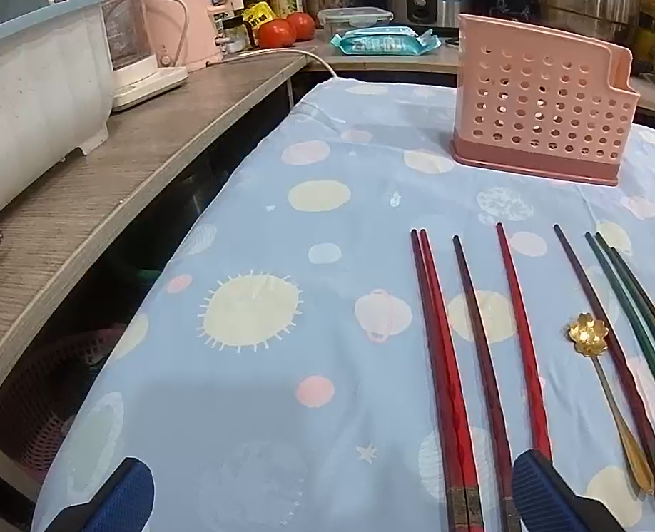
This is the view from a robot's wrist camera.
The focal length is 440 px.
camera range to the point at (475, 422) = 20.3 cm
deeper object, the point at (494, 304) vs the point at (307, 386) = The point at (494, 304)
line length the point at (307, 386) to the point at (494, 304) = 13.0 cm
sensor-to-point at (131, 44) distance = 56.2 cm
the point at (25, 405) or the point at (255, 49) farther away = The point at (255, 49)
